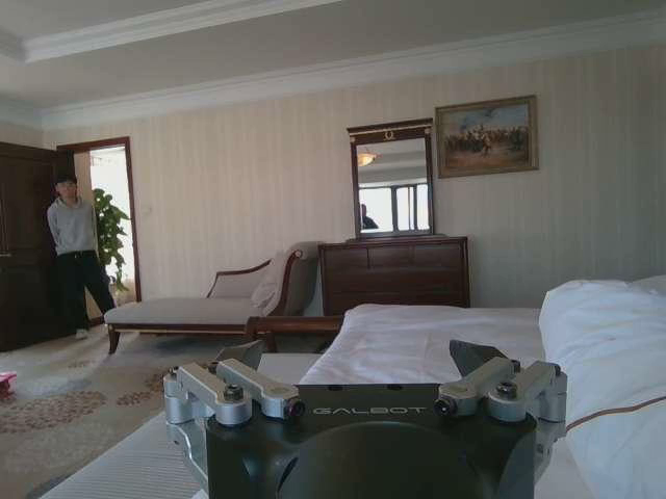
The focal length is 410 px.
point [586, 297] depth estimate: 62 centimeters.
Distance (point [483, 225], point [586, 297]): 301 centimeters.
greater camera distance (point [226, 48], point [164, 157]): Point [164, 157].
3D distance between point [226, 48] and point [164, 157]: 142 centimeters.
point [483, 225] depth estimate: 349 centimeters.
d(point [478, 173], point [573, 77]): 103 centimeters.
